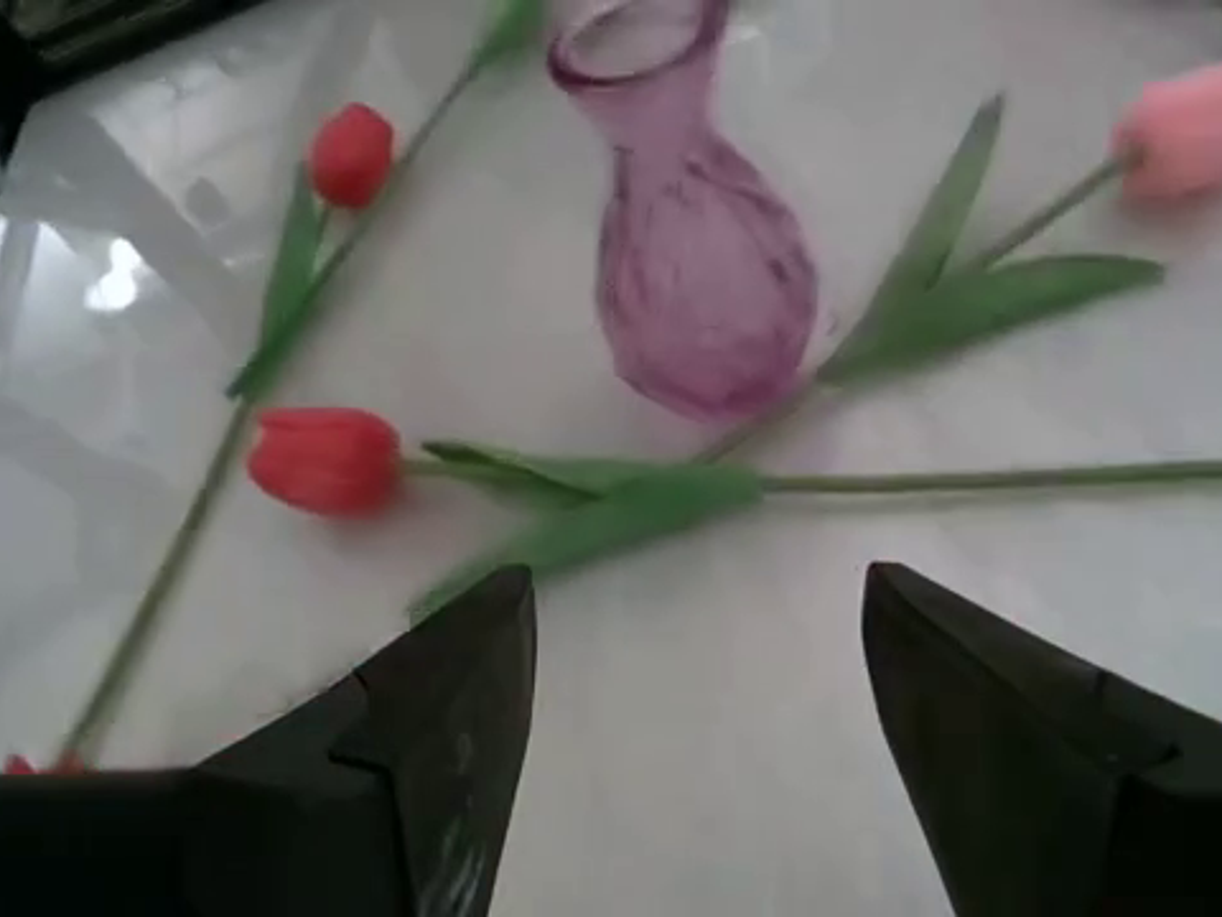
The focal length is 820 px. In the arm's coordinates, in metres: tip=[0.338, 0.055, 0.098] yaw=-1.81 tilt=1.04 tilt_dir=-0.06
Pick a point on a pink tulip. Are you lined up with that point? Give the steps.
Pink tulip: pixel (1200, 126)
Where the gripper would land if it went straight down: (798, 799)
Gap right in the image ≈ 0.134 m
Gap up in the image ≈ 0.159 m
Image right, in the arm's axes = (cos(yaw), sin(yaw)) = (cos(-1.81), sin(-1.81)) = (-0.237, -0.972)
Image up, in the arm's axes = (-sin(yaw), cos(yaw)) = (0.972, -0.237)
Move = gap right × image right + gap up × image up = 0.134 × (-0.237, -0.972) + 0.159 × (0.972, -0.237) = (0.123, -0.168) m
New position = tip + move = (0.338, 0.055) + (0.123, -0.168) = (0.461, -0.113) m
Distance to move = √(0.123² + (-0.168)²) = 0.208 m
Lined up (within 0.02 m)? 0.208 ≥ 0.02, so no
